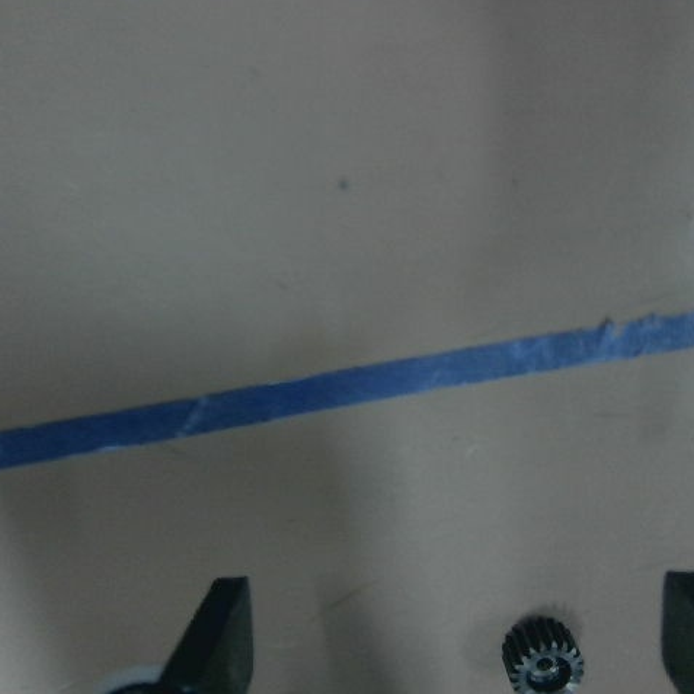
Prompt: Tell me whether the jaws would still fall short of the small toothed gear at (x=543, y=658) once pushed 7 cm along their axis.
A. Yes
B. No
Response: B.

